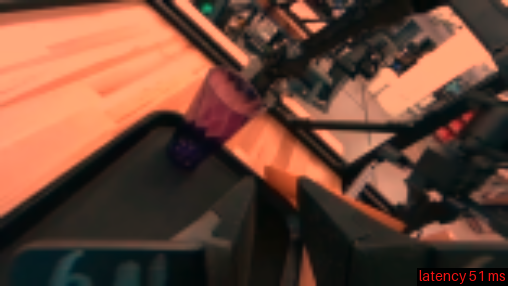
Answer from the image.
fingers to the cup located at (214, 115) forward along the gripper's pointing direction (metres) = 0.231
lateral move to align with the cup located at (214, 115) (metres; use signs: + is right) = -0.064
